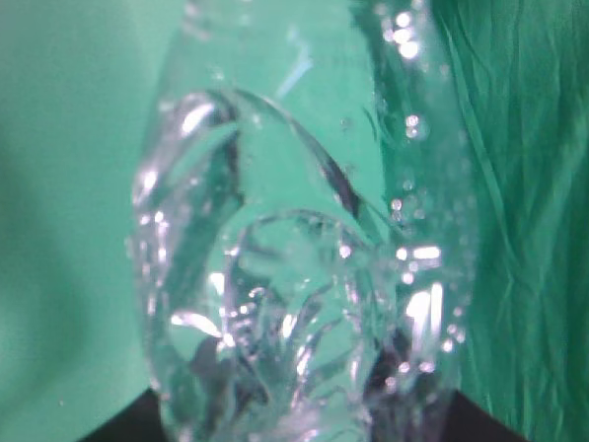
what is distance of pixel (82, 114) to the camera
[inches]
~7.5in.
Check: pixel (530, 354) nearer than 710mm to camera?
Yes.
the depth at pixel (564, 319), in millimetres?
~334mm.
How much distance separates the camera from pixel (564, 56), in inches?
~12.9in.
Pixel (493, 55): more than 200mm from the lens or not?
Yes.
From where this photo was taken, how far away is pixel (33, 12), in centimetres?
~17.7cm.
